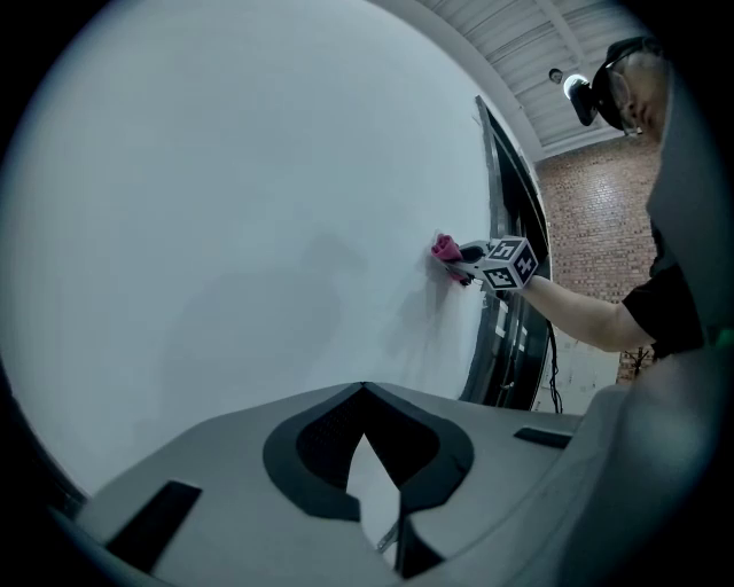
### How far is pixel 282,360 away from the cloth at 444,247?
approx. 39.8 cm

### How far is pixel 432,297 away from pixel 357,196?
approx. 28.4 cm

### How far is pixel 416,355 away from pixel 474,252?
approx. 27.7 cm

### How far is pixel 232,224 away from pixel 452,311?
approx. 51.4 cm

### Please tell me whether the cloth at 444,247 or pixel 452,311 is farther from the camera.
pixel 452,311

